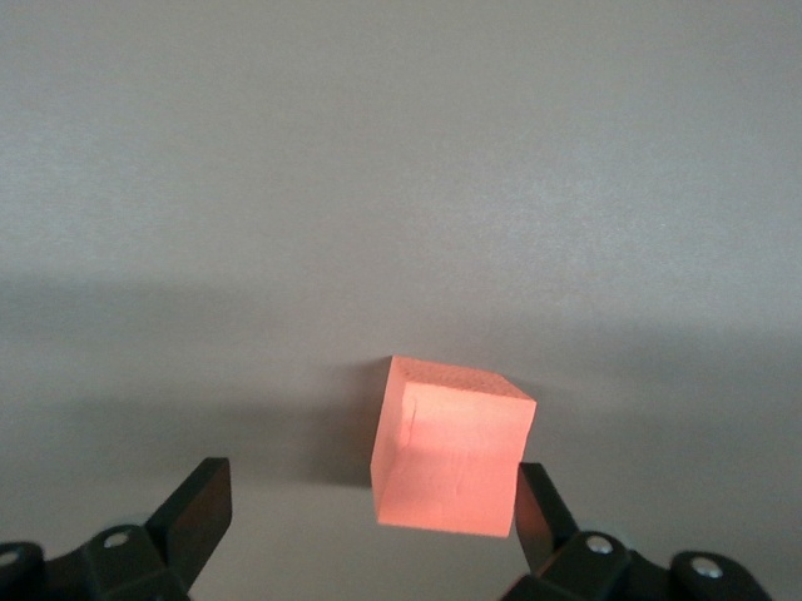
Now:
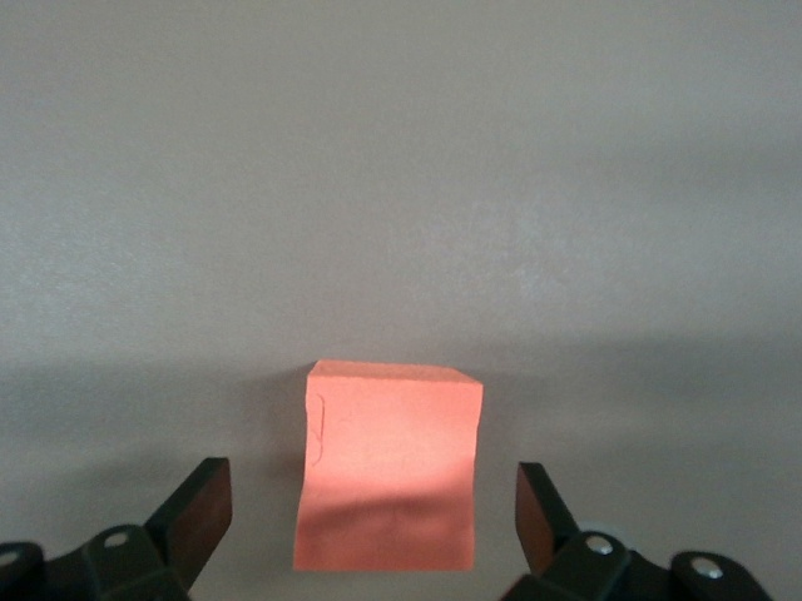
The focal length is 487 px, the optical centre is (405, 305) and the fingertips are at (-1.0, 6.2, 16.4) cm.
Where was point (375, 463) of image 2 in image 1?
[448, 453]
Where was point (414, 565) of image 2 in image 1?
[467, 530]
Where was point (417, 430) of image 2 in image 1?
[482, 431]
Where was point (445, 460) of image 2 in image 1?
[500, 455]
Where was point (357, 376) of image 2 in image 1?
[441, 384]
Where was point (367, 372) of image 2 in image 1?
[440, 376]
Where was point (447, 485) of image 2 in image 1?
[499, 476]
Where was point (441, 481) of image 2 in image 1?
[495, 472]
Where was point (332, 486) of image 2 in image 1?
[415, 466]
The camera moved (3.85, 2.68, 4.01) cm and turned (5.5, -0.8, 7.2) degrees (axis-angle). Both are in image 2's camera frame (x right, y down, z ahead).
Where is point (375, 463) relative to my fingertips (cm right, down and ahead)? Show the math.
Same point in image 1: (448, 453)
Lens distortion: small
Without the rotation = (448, 453) rotated by (-5.5, 0.8, -7.2) degrees = (478, 499)
Shift in x = 478 - 375 = 103 px
Pixels from centre = 478 - 405 = 73 px
Depth = (focal length * move right - pixels from centre * move ahead) / shift = (487 * 3.85 - 73 * 4.01) / 103 = (1874.95 - 292.73) / 103 = 1582.22 / 103 = 15.4 cm
Right of the camera = (x - centre x) * depth / focal length = (375 - 405) * 15.4 / 487 = -0.9 cm
Down from the camera = (y - centre y) * depth / focal length = (463 - 305) * 15.4 / 487 = 5.0 cm
Offset = (right, down, depth) - fingertips = (-0.9, 5.0, 15.4) - (-1.0, 6.2, 16.4) = (0.1, -1.2, -1.0) cm
Between the fingers? maybe
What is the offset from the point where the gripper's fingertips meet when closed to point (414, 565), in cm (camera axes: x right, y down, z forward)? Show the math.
Same point in image 1: (467, 530)
Lens distortion: small
Without the rotation = (467, 530) rotated by (-5.5, 0.8, -7.2) degrees = (509, 579)
Shift in x = 509 - 414 = 95 px
Pixels from centre = 509 - 405 = 104 px
Depth = (focal length * move right - pixels from centre * move ahead) / shift = (487 * 3.85 - 104 * 4.01) / 95 = (1874.95 - 417.04) / 95 = 1457.91 / 95 = 15.3 cm
Right of the camera = (x - centre x) * depth / focal length = (414 - 405) * 15.3 / 487 = 0.3 cm
Down from the camera = (y - centre y) * depth / focal length = (565 - 305) * 15.3 / 487 = 8.2 cm
Offset = (right, down, depth) - fingertips = (0.3, 8.2, 15.3) - (-1.0, 6.2, 16.4) = (1.3, 2.0, -1.1) cm
Between the fingers? no
